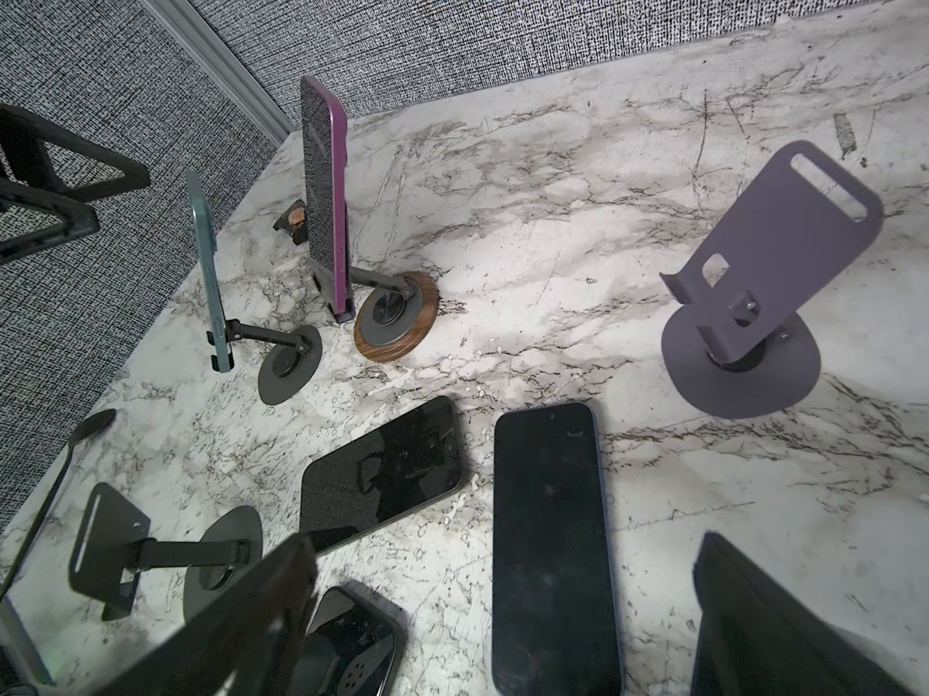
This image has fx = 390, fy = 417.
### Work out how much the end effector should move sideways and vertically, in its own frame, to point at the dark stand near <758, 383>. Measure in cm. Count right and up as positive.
(14.8, -4.0)

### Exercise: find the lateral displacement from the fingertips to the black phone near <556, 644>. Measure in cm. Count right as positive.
2.4

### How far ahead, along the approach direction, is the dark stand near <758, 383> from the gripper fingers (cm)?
13.8

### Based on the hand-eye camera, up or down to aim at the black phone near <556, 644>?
down

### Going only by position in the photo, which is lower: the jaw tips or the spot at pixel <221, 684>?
the spot at pixel <221, 684>

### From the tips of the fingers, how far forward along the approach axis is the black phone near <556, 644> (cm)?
5.5

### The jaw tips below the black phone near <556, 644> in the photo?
no

